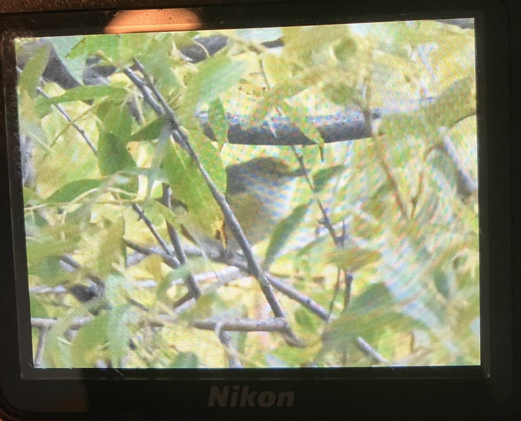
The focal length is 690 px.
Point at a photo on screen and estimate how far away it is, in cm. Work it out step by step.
Pixel: (252, 197)
Endpoints: (24, 197), (477, 197)
Size in the image = 477 - 24 = 453 px
Real size: about 6.1 cm
Distance = focal length * real size / size in the image = 690 * 6.1 / 453 = 9.3 cm
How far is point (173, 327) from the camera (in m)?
0.094
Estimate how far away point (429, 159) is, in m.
0.092
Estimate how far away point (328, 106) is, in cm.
9.2
